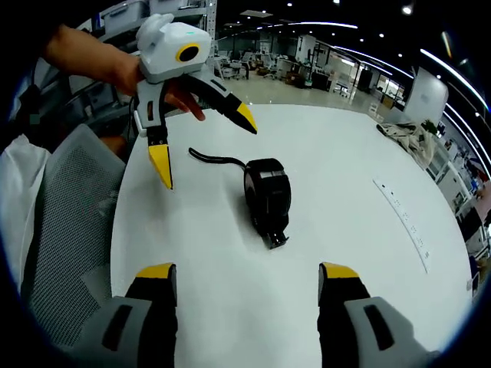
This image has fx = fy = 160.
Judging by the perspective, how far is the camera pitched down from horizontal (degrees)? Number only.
48

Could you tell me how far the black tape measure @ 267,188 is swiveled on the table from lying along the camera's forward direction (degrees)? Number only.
40

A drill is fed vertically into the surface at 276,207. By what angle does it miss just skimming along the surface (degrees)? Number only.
24

